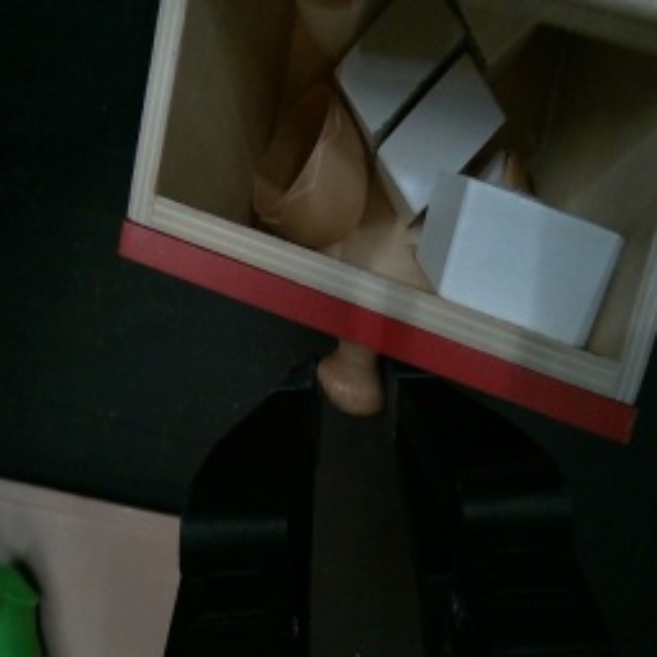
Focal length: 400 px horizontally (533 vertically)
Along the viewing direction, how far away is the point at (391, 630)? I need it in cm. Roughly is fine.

16 centimeters

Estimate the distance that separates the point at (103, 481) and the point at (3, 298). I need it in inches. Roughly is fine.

3 inches

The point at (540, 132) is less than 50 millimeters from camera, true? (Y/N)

N

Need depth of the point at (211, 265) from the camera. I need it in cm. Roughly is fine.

9 centimeters

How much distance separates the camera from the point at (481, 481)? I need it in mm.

73 millimeters

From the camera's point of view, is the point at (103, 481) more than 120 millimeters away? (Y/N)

Y

